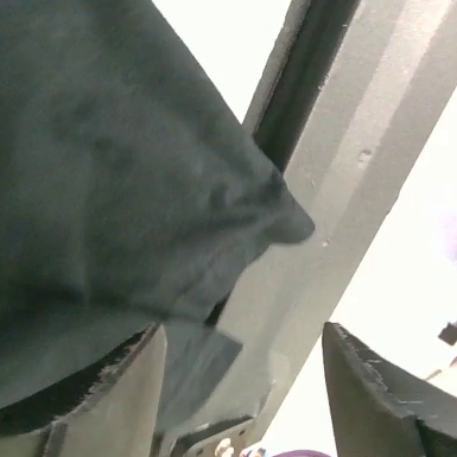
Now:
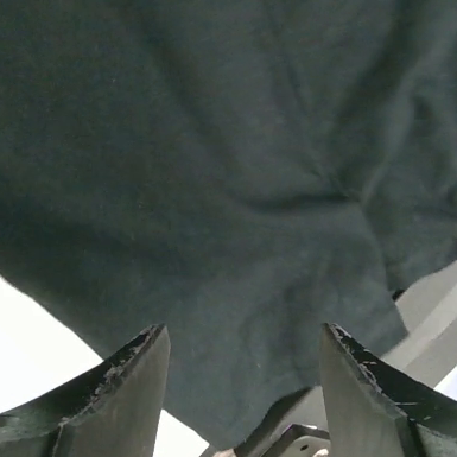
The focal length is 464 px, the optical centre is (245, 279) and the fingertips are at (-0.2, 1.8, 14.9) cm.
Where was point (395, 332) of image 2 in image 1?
[226, 351]
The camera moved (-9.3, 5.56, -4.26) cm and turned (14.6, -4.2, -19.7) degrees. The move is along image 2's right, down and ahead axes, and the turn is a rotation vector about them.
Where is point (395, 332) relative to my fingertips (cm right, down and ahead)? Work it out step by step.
Match in image 1: (226, 351)
Lens distortion: small
With the camera's turn undone = (226, 351) rotated by (-14.6, 4.2, 19.7) degrees = (213, 471)
Parallax in x = 213 − 395 = -182 px
Pixels from centre = 213 − 245 = -32 px
Depth = (focal length × move right − pixels from centre × move ahead) ÷ parallax = (464 × (-9.3) − (-32) × (-4.26)) ÷ (-182) = (-4315.2 − 136.32) ÷ (-182) = -4451.52 ÷ (-182) = 24.5 cm
Right of the camera = (x − centre x) × depth ÷ focal length = (395 − 245) × 24.5 ÷ 464 = 7.9 cm
Down from the camera = (y − centre y) × depth ÷ focal length = (332 − 279) × 24.5 ÷ 464 = 2.8 cm
Offset = (right, down, depth) − fingertips = (7.9, 2.8, 24.5) − (-0.2, 1.8, 14.9) = (8.1, 1.0, 9.6) cm
Between the fingers? no
